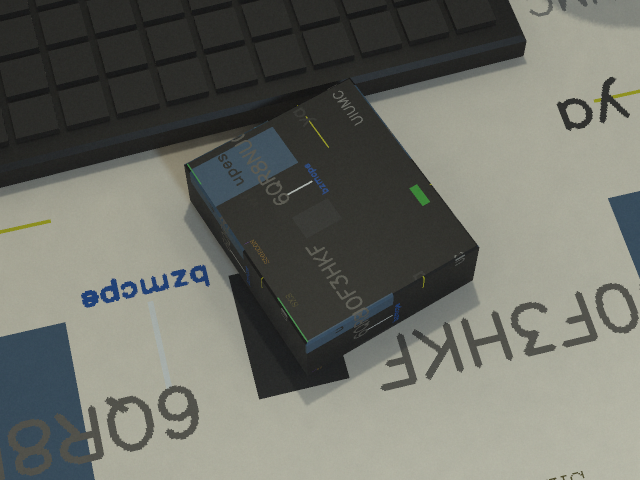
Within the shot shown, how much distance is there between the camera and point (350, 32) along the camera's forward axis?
1.819ft

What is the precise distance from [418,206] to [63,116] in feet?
0.46

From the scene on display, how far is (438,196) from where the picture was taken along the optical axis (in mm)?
505

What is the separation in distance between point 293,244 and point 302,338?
0.116 ft

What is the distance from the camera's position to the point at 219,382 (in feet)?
1.65

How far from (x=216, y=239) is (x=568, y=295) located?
129 mm

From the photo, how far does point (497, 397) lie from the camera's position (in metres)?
0.50

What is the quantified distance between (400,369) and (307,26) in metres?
0.14

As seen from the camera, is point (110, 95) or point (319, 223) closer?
point (319, 223)

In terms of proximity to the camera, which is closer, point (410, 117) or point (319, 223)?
point (319, 223)

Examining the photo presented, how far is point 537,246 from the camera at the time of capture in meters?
0.53

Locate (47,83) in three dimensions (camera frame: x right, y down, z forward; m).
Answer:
(-0.102, -0.059, 0.541)

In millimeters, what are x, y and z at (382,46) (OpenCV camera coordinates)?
(24, -74, 548)

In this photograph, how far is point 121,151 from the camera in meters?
0.54

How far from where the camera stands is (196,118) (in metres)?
0.54

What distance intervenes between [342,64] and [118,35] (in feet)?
0.28

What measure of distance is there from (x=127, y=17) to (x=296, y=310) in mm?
146

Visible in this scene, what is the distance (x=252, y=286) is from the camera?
0.51m

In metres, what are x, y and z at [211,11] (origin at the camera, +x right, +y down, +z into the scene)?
(-0.042, -0.089, 0.559)

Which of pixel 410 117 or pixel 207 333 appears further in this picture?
pixel 410 117

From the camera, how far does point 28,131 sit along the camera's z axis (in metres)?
0.53
